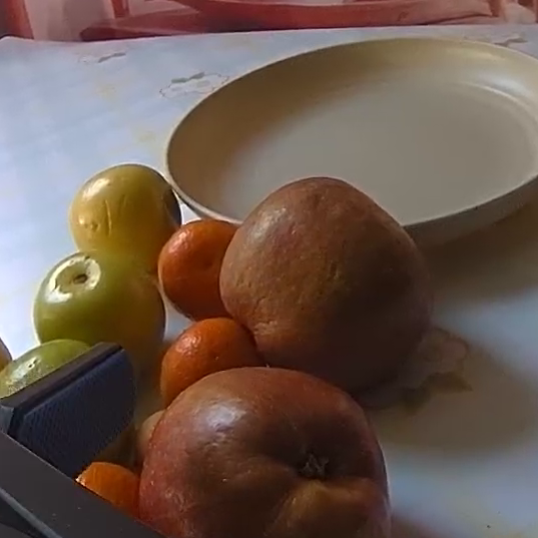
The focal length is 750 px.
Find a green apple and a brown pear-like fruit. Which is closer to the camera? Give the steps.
Green apple: at (98, 299), depth ~ 23.5 cm
Brown pear-like fruit: at (324, 281), depth ~ 20.9 cm
Comparison: 20.9 < 23.5
Answer: brown pear-like fruit
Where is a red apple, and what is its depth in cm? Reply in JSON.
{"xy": [266, 464], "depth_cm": 14.5}
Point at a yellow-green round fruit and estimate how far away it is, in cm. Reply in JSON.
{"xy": [123, 215], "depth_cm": 28.5}
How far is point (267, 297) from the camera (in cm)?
21.3
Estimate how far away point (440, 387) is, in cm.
23.6
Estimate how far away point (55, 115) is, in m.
0.48
